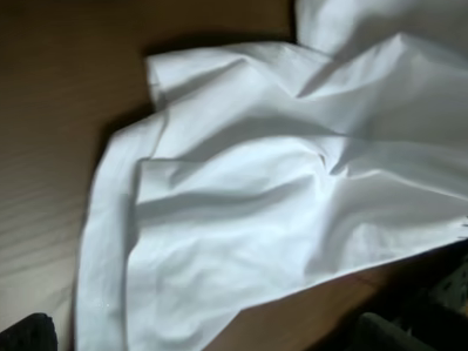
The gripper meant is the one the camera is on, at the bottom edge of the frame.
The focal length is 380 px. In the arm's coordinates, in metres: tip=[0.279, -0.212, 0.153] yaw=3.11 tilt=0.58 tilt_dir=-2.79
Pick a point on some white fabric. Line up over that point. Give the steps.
White fabric: pixel (313, 164)
Going straight down, the gripper lands at: (65, 197)
Offset right in the picture ~ 0.183 m
Offset up in the picture ~ 0.009 m
Picture right, in the arm's axes = (cos(yaw), sin(yaw)) = (cos(3.11), sin(3.11)) = (-1.000, 0.032)
Picture up, in the arm's axes = (-sin(yaw), cos(yaw)) = (-0.032, -1.000)
Move = offset right * picture right + offset up * picture up = 0.183 * (-1.000, 0.032) + 0.009 * (-0.032, -1.000) = (-0.183, -0.003) m
Target = tip + move = (0.279, -0.212) + (-0.183, -0.003) = (0.096, -0.215) m
Length of the move = sqrt((-0.183)**2 + (-0.003)**2) = 0.183 m
Lined up before moving (within 0.02 m)? 0.183 >= 0.02, so no
